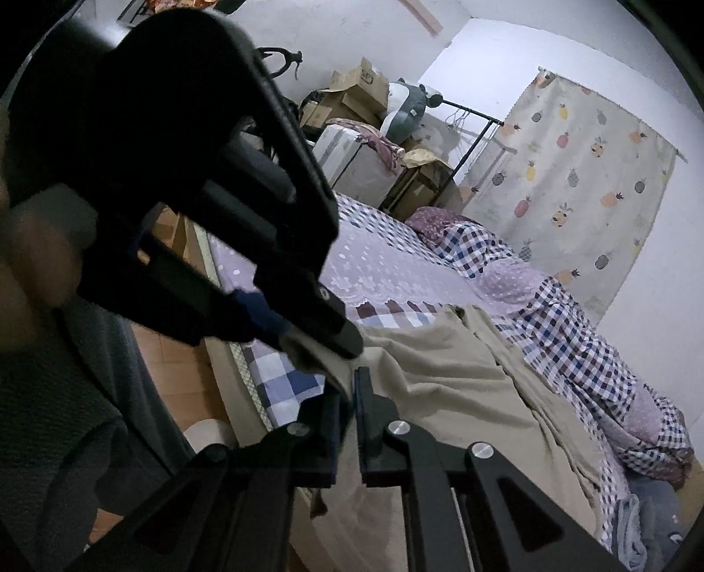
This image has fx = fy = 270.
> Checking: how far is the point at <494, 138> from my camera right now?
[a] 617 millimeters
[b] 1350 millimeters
b
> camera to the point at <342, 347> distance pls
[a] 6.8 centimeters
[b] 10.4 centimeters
b
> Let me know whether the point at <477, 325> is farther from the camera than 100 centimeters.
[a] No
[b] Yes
a
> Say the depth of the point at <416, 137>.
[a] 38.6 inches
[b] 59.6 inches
b
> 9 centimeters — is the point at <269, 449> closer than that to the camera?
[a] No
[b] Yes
b
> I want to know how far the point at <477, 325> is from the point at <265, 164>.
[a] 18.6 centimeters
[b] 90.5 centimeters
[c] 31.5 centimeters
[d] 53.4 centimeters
d
